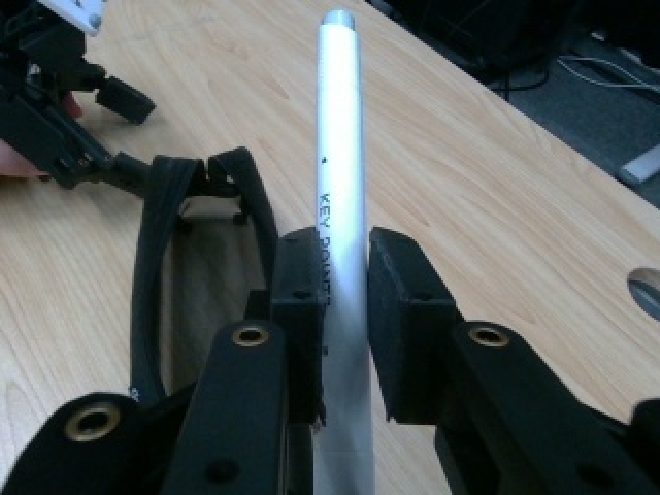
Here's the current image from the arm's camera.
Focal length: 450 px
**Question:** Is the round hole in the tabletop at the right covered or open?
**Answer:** The hole looks at least partly open.

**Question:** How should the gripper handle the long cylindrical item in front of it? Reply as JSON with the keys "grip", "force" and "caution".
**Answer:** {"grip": "close both jaws evenly on opposite sides of the barrel", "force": "light to moderate", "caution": "the surface is smooth and round, so watch for it slipping or rolling"}

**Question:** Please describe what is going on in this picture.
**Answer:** A black two-fingered gripper is positioned around a white, pen-like cylinder with dark lettering, over a table with a light wood-grain surface. Another black mechanical device with a looped frame is on the left, with part of a hand visible at the edge. Beyond the table there is a dark floor area with some cables.

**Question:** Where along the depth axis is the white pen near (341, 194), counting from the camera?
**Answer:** About 4.2 inches.

